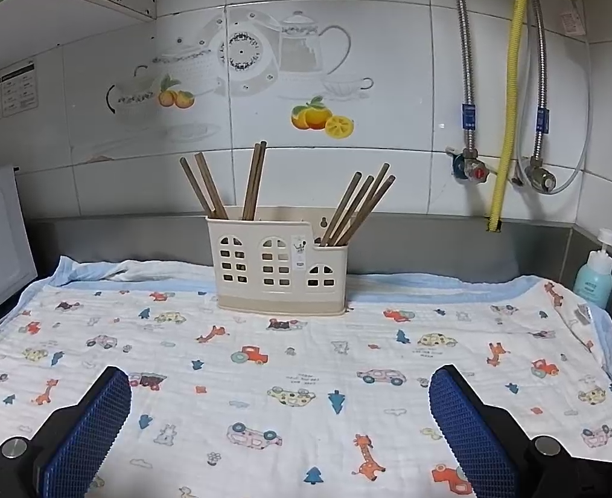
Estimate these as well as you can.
Measured from the camera, the spot at pixel [23, 297] is 543 mm away.
From the viewpoint of this photo, the spot at pixel [110, 156] is 608 mm away.
In this photo, of the spot at pixel [309, 489] and the spot at pixel [32, 45], the one closer to the camera is the spot at pixel [309, 489].
The depth at the spot at pixel [443, 318] is 521 mm.
The depth of the spot at pixel [62, 11] is 347 mm.
The distance of the spot at pixel [110, 156] from the spot at pixel [501, 462] is about 714 mm.
Relative to the camera, the spot at pixel [501, 462] sits at a depth of 65 mm.
Between the spot at pixel [23, 297] and the spot at pixel [443, 318], the distance is 731 mm.
